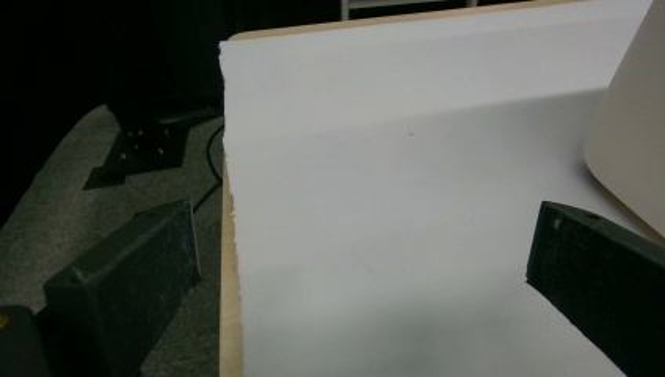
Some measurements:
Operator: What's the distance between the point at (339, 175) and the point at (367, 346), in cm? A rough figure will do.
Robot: 10
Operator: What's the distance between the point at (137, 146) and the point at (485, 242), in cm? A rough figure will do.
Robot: 160
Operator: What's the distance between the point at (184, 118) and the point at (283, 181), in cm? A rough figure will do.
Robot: 159
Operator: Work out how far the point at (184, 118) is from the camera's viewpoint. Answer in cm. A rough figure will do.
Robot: 161
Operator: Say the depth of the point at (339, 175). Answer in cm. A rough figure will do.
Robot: 20
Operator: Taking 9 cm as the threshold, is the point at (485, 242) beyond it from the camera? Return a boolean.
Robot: true
